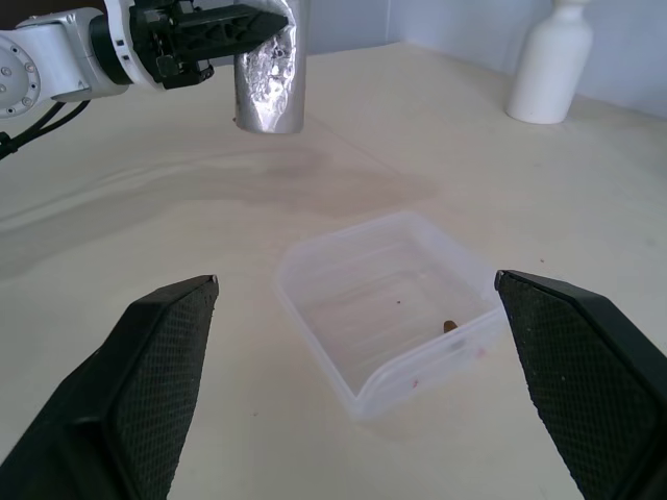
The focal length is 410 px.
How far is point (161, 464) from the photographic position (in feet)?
0.223

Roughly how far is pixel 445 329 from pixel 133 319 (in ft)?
0.740

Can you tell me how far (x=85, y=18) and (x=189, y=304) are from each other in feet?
0.965

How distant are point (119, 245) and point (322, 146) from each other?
0.830ft

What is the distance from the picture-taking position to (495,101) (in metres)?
0.618

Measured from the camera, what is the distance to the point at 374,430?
0.208 meters

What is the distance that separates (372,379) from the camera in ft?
0.682

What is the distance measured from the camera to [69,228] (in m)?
0.358

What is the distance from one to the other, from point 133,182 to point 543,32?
52.5cm

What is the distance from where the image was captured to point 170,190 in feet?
1.330

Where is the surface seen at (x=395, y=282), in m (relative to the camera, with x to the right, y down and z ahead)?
(0.049, 0.025, 0.300)

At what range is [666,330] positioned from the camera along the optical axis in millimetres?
262

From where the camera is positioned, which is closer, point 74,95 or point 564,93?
point 74,95

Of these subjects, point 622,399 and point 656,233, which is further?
point 656,233

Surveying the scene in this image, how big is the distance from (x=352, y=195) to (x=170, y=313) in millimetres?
336

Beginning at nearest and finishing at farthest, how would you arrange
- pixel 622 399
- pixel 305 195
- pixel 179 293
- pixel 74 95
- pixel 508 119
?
pixel 622 399
pixel 179 293
pixel 74 95
pixel 305 195
pixel 508 119

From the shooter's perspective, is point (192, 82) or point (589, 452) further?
point (192, 82)

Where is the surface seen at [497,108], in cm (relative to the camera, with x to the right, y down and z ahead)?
(24.7, -20.3, 59.5)

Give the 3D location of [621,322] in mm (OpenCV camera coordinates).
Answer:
(49, 12, 68)

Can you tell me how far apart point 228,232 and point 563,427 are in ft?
1.010

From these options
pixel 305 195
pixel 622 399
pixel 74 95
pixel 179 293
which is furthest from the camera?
pixel 305 195

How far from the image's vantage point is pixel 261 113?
1.030 ft

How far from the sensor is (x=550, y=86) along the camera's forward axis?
0.530 meters
